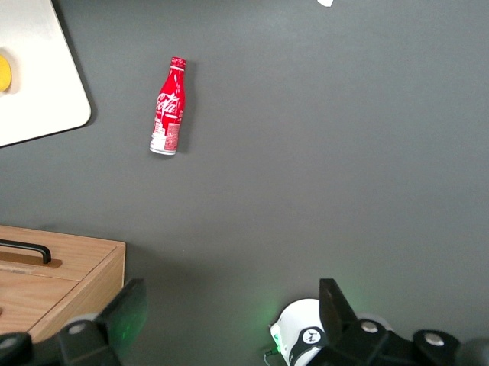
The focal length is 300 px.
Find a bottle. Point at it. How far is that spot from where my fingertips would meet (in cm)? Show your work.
Where the fingertips would meet: pixel (229, 284), depth ≈ 15.5 cm
Bottle: pixel (170, 102), depth ≈ 55.5 cm
Ahead = object depth - fingertip depth = 55.5 - 15.5 = 40.0 cm
Right of the fingertips ≈ -13.6 cm
Down from the fingertips ≈ -20.7 cm
Total distance = sqrt(ahead^2 + right^2 + down^2) = sqrt(40.0^2 + (-13.6)^2 + (-20.7)^2) = 47.0 cm
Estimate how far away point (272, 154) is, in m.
0.63
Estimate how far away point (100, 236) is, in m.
0.66
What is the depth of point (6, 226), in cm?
63.9
